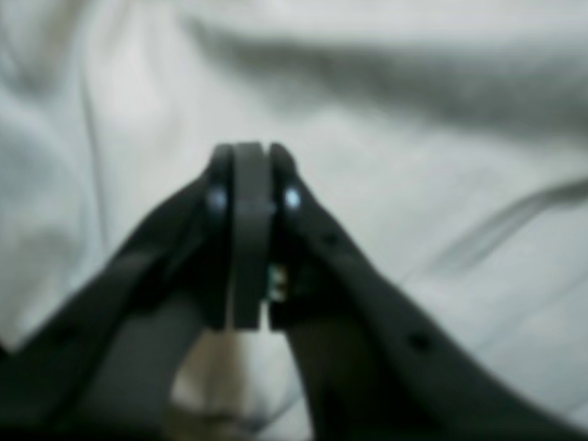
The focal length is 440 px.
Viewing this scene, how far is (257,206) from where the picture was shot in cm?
9.4

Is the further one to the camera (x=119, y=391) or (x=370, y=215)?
(x=370, y=215)

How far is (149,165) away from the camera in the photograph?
0.508ft

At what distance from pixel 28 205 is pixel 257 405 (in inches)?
4.39

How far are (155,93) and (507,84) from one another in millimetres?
125

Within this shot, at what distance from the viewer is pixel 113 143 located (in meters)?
0.15

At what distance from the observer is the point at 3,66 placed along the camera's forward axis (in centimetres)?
14.7

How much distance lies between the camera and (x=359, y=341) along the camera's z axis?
0.231ft

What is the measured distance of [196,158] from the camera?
0.515 ft

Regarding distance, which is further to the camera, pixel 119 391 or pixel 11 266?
pixel 11 266

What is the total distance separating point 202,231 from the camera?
90 millimetres

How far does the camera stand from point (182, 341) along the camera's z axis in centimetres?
9.3

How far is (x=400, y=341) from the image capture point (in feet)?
0.22

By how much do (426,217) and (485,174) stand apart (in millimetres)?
26

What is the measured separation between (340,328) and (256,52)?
0.369ft

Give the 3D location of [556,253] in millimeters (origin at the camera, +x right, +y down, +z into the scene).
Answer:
(93, 12, 171)

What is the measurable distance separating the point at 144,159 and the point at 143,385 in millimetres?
98

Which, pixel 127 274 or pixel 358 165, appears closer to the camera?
pixel 127 274

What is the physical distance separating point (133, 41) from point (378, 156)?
98mm

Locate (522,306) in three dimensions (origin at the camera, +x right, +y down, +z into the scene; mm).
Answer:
(81, 31, 171)

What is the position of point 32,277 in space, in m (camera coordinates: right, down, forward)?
(-0.096, 0.021, 0.154)
